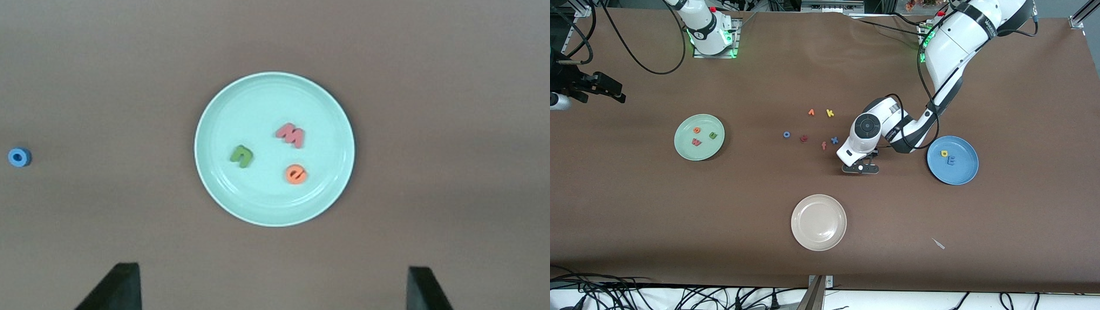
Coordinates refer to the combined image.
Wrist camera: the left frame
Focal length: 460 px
Could you tell me how far to the left or right the green plate near (211, 167) is from the fingers? Round it.
=> left 11 cm
what's the forward distance to the green plate near (211, 167) from the fingertips along the approach axis
Round it.
=> about 41 cm
